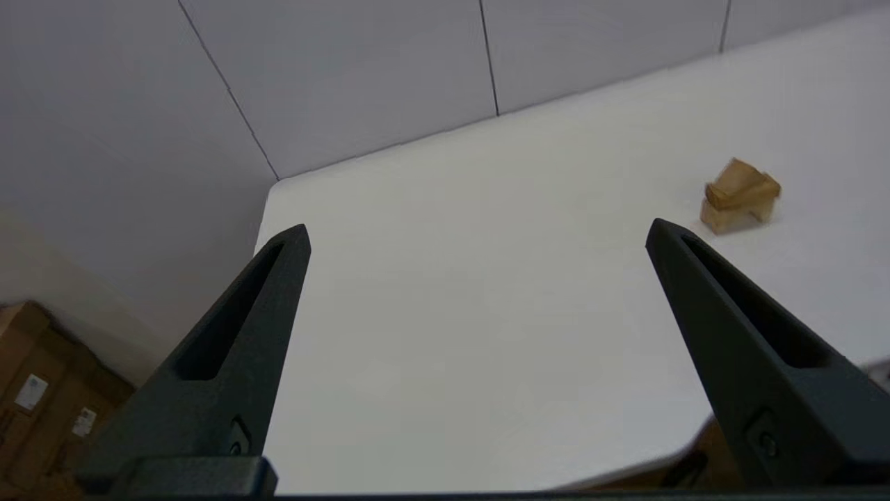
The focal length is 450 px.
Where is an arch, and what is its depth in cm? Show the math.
Pixel: (729, 216)
Opposite edges: (721, 233), (756, 168)
Size in the image = sqrt((756 - 721)**2 + (233 - 168)**2) = 74 px
True size ~ 7.3 cm
Depth = focal length * true size / size in the image = 450 * 7.3 / 74 = 44.4 cm
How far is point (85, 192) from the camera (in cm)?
73.8
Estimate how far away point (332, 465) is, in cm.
38.1
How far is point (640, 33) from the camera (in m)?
0.712
